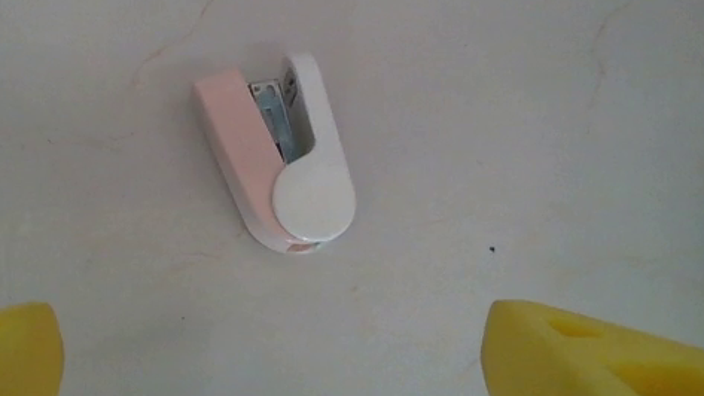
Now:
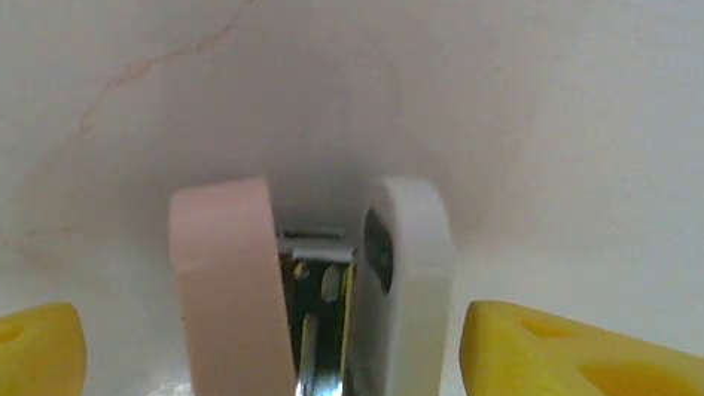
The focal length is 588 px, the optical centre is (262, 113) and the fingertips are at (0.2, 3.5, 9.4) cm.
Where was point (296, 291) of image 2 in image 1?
[258, 100]
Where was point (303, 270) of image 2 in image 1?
[259, 92]
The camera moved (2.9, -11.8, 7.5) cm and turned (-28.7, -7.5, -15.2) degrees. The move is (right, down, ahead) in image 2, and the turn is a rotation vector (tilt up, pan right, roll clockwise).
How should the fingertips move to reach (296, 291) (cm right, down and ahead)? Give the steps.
Match in image 1: (258, 100)
Lens distortion: small
With the camera's turn undone = (258, 100) rotated by (28.7, 7.5, 15.2) degrees = (390, -213)
Parallax in y = -213 - 291 = -504 px
Pixels from centre = -213 - 113 = -326 px
Depth = (focal length * move down - pixels from centre * move ahead) / parallax = (588 * (-11.8) - (-326) * 7.5) / (-504) = (-6938.4 - (-2445)) / (-504) = -4493.4 / (-504) = 8.9 cm
Right of the camera = (x - centre x) * depth / focal length = (296 - 262) * 8.9 / 588 = 0.5 cm
Down from the camera = (y - centre y) * depth / focal length = (291 - 113) * 8.9 / 588 = 2.7 cm
Offset = (right, down, depth) - fingertips = (0.5, 2.7, 8.9) - (0.2, 3.5, 9.4) = (0.3, -0.8, -0.5) cm
Between the fingers? yes
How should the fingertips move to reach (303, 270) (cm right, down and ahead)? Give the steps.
Match in image 1: (259, 92)
Lens distortion: small
With the camera's turn undone = (259, 92) rotated by (28.7, 7.5, 15.2) degrees = (394, -223)
Parallax in y = -223 - 270 = -493 px
Pixels from centre = -223 - 113 = -336 px
Depth = (focal length * move down - pixels from centre * move ahead) / parallax = (588 * (-11.8) - (-336) * 7.5) / (-493) = (-6938.4 - (-2520)) / (-493) = -4418.4 / (-493) = 9.0 cm
Right of the camera = (x - centre x) * depth / focal length = (303 - 262) * 9.0 / 588 = 0.6 cm
Down from the camera = (y - centre y) * depth / focal length = (270 - 113) * 9.0 / 588 = 2.4 cm
Offset = (right, down, depth) - fingertips = (0.6, 2.4, 9.0) - (0.2, 3.5, 9.4) = (0.4, -1.1, -0.4) cm
Between the fingers? maybe
